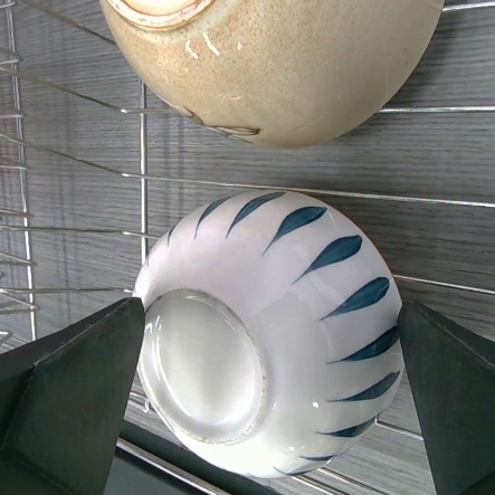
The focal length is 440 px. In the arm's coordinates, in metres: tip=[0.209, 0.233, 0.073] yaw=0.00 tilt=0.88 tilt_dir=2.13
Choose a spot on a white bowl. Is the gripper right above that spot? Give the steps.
White bowl: at (270, 364)
Spot straight below the gripper: (270, 311)
Offset right in the picture ≈ 0.013 m
Offset up in the picture ≈ -0.009 m
Picture right, in the arm's axes = (cos(yaw), sin(yaw)) = (cos(0.00), sin(0.00)) = (1.000, 0.000)
Picture up, in the arm's axes = (-sin(yaw), cos(yaw)) = (0.000, 1.000)
Move = offset right × picture right + offset up × picture up = 0.013 × (1.000, 0.000) + (-0.009) × (0.000, 1.000) = (0.013, -0.009) m
Target = tip + move = (0.209, 0.233) + (0.013, -0.009) = (0.222, 0.224) m
Distance to move = √(0.013² + (-0.009)²) = 0.016 m
Lined up (within 0.02 m)? 0.016 < 0.02, so yes
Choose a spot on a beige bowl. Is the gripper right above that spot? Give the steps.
Beige bowl: at (270, 68)
Spot straight below the gripper: (270, 311)
Offset right in the picture ≈ 0.011 m
Offset up in the picture ≈ 0.073 m
Picture right, in the arm's axes = (cos(yaw), sin(yaw)) = (cos(0.00), sin(0.00)) = (1.000, 0.000)
Picture up, in the arm's axes = (-sin(yaw), cos(yaw)) = (0.000, 1.000)
Move = offset right × picture right + offset up × picture up = 0.011 × (1.000, 0.000) + 0.073 × (0.000, 1.000) = (0.011, 0.073) m
Target = tip + move = (0.209, 0.233) + (0.011, 0.073) = (0.220, 0.306) m
Distance to move = √(0.011² + 0.073²) = 0.074 m
Lined up (within 0.02 m)? 0.074 ≥ 0.02, so no
